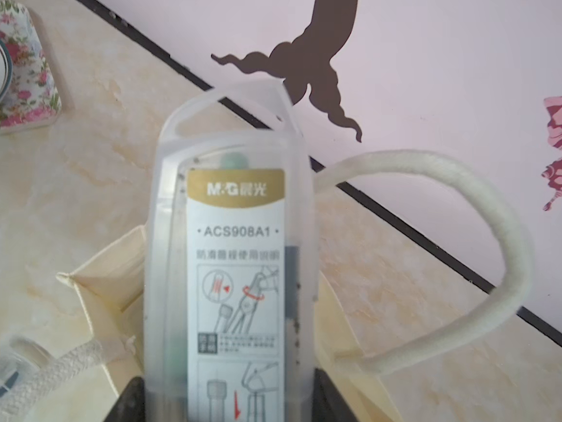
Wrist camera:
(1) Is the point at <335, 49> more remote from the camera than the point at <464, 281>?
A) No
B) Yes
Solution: A
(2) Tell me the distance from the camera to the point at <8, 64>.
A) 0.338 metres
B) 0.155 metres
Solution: A
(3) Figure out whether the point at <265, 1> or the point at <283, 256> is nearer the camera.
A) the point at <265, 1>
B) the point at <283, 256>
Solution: B
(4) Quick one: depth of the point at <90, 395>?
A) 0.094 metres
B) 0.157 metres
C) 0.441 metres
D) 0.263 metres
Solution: D
